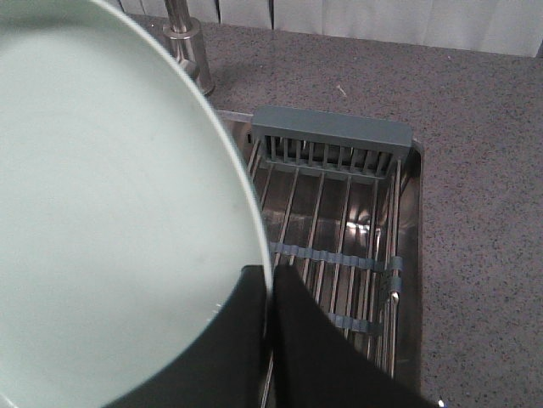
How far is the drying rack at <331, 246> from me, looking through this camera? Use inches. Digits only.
19.3
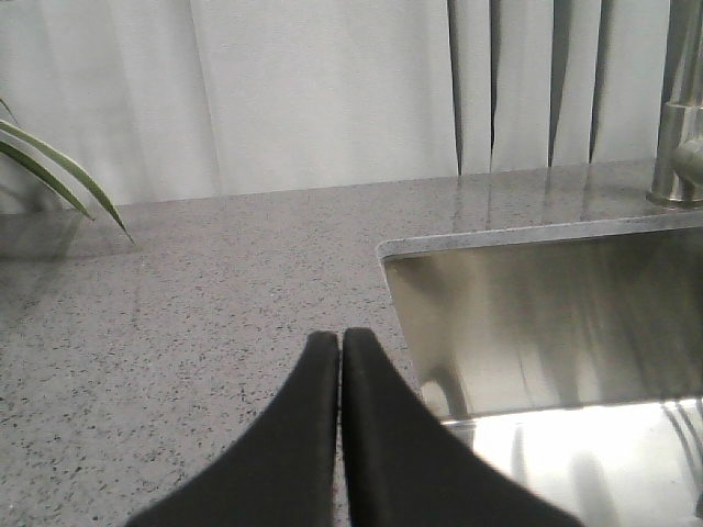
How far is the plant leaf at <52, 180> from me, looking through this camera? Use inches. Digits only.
23.8
